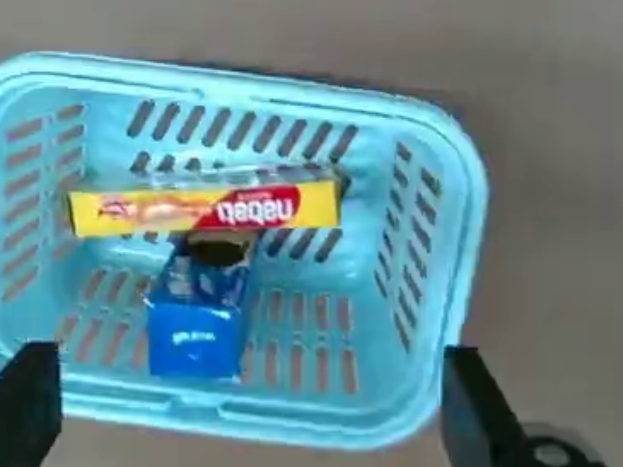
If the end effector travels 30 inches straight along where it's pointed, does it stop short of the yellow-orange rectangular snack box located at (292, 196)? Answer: no
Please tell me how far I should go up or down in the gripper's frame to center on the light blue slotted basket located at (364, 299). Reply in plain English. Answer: The up/down offset of the light blue slotted basket located at (364, 299) from the tool axis, in the end effector's frame, is 5.3 inches down.
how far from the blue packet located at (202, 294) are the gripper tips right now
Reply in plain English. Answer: The blue packet located at (202, 294) is 11.3 inches away.
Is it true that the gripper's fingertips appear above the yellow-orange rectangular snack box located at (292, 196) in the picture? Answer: No.
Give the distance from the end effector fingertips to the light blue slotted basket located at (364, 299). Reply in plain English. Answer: About 16.8 inches from the light blue slotted basket located at (364, 299).
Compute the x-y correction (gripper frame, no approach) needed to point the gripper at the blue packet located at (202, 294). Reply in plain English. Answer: In the gripper's frame, pointing the fingers straight at the blue packet located at (202, 294) calls for a shift of 2.1 inches left and 3.3 inches down.
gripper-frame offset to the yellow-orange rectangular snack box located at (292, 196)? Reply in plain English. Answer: In gripper coordinates, the offset from the fingertips to the yellow-orange rectangular snack box located at (292, 196) is 0.2 inches right, 1.2 inches down and 12.8 inches forward.
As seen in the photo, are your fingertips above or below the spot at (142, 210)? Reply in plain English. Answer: The fingertips appear below the spot at (142, 210) in the photo.
